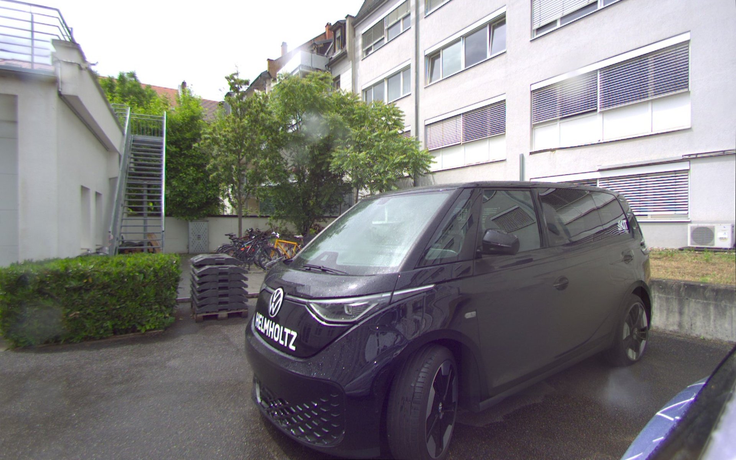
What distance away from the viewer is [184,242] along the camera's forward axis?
694 inches

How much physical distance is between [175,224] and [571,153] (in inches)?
639

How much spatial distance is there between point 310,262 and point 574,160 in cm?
1112

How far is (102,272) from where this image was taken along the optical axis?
5138 millimetres

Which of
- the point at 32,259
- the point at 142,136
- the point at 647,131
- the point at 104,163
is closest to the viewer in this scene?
the point at 32,259

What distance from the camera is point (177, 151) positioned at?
19.1 m

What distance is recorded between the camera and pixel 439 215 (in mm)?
2783

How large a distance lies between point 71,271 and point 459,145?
13785 mm

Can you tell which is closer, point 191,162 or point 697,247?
point 697,247

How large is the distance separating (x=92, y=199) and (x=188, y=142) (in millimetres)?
7784

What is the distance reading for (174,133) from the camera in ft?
56.8

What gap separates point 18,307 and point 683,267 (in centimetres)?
947

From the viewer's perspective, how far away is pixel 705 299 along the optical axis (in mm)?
4882

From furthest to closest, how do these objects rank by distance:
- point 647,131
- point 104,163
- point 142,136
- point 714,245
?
point 142,136 > point 104,163 > point 647,131 > point 714,245

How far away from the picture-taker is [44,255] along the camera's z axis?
6.33m

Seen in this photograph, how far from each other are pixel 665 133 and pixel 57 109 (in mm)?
13321

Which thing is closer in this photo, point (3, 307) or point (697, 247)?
point (3, 307)

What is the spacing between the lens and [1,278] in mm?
4687

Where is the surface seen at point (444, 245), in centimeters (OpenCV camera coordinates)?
(66, 16, 308)

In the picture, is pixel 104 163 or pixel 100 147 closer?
pixel 100 147

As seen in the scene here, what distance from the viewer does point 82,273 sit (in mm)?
4892

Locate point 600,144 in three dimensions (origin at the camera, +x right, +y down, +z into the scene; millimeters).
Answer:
(6851, -2260, 11004)

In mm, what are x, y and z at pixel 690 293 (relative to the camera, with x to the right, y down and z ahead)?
(4312, 862, 5002)
